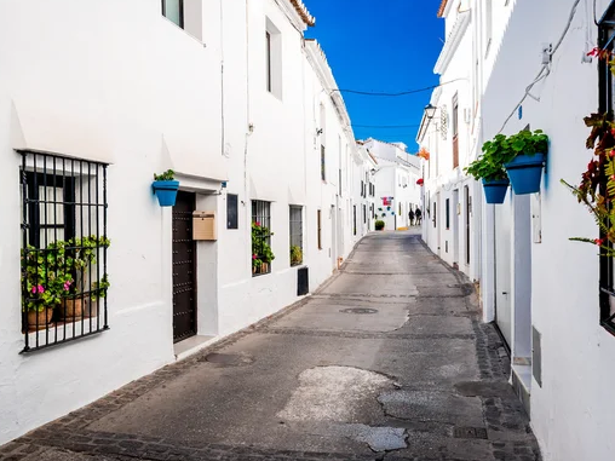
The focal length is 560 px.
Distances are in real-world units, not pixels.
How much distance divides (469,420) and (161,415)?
9.50 ft

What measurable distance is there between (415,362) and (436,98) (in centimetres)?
1525

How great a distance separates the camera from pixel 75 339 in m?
5.39

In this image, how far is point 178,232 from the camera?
26.7 ft

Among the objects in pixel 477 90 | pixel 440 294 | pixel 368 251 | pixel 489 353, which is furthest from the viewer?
pixel 368 251

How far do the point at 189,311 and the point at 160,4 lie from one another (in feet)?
14.3

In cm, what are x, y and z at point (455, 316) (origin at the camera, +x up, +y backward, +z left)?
(-163, -1060, -281)

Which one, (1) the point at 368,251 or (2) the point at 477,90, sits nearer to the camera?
(2) the point at 477,90

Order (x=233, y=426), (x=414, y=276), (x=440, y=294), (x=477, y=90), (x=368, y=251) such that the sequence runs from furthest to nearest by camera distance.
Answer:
(x=368, y=251) > (x=414, y=276) > (x=440, y=294) > (x=477, y=90) > (x=233, y=426)

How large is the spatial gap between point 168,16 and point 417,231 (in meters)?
40.2

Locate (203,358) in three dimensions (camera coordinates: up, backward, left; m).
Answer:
(-1.74, -7.57, 1.40)

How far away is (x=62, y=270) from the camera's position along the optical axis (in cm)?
534

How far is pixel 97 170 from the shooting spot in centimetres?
579

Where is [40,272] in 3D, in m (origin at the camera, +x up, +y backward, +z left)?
(-0.38, -5.06, 2.42)

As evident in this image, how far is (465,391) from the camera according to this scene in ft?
19.8

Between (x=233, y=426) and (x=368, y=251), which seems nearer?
(x=233, y=426)

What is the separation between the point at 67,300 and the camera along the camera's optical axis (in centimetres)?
556

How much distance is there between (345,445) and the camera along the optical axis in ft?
15.1

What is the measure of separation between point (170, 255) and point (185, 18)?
352cm

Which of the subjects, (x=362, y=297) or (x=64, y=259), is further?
(x=362, y=297)

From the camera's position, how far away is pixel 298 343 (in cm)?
853

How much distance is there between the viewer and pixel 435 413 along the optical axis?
17.7 feet

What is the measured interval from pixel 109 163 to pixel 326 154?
510 inches
